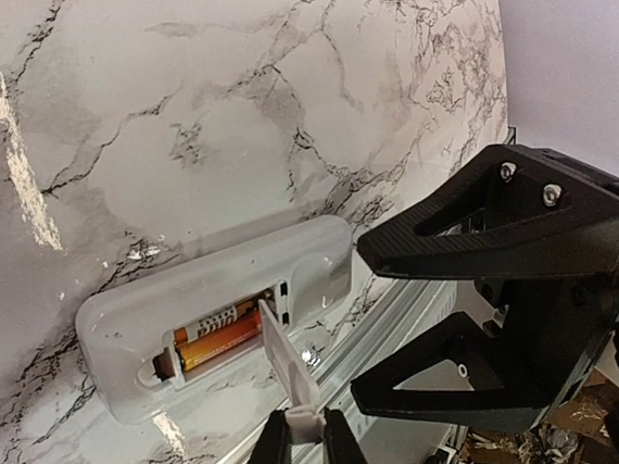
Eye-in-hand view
1. Which of the two, point column 596, row 260 or point column 517, row 142, is further from the camera?
Farther: point column 517, row 142
2. Which of the two, point column 267, row 28 or point column 76, row 228, is further from the camera?
Farther: point column 267, row 28
3. Which of the two, point column 499, row 168 or point column 102, row 334, is further from the camera?
Farther: point column 499, row 168
4. Let me know the depth of point column 312, row 83.
I'd say 16.4 centimetres.
